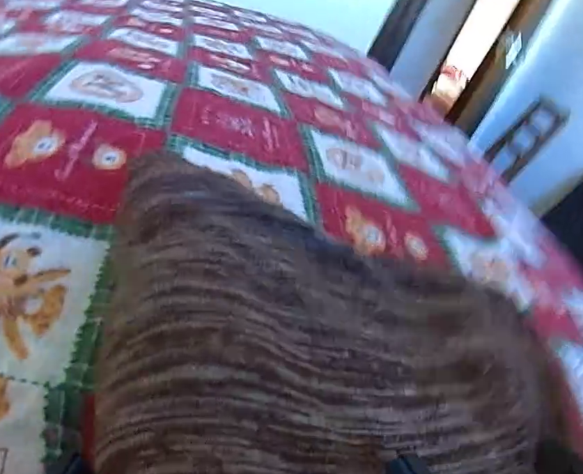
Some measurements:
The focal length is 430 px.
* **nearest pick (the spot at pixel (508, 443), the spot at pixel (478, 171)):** the spot at pixel (508, 443)
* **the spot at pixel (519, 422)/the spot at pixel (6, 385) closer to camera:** the spot at pixel (6, 385)
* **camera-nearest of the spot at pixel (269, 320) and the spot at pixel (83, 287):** the spot at pixel (269, 320)
